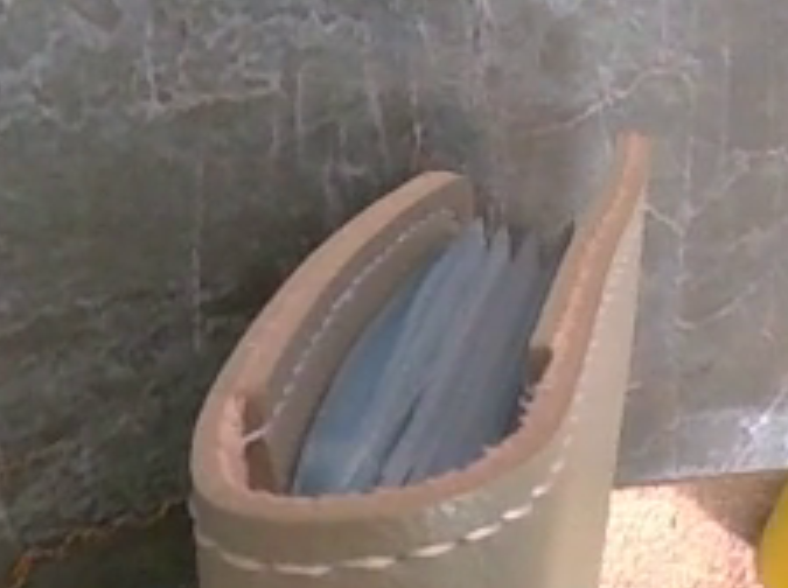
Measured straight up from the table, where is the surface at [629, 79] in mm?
0 millimeters
